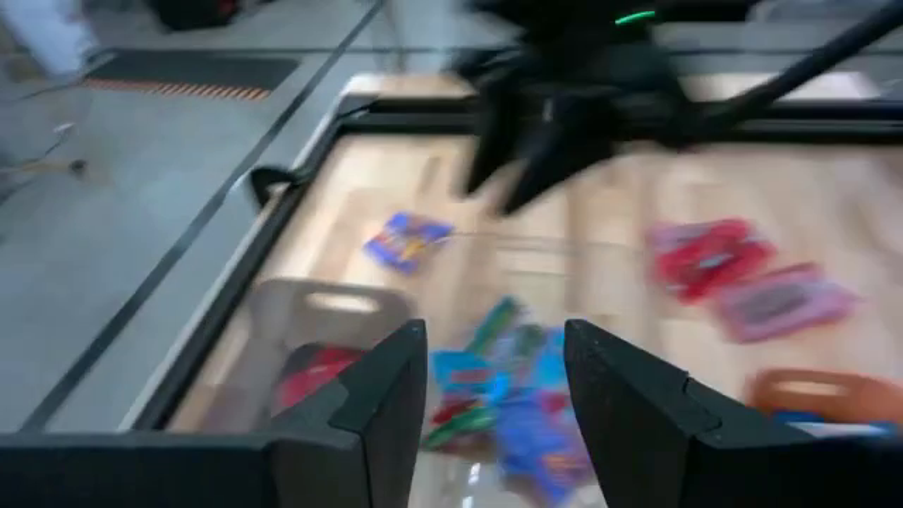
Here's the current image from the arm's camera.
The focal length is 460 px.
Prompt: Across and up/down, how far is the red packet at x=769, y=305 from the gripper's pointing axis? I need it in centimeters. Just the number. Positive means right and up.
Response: [26.4, -11.9]

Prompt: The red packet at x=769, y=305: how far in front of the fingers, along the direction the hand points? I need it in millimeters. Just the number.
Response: 263

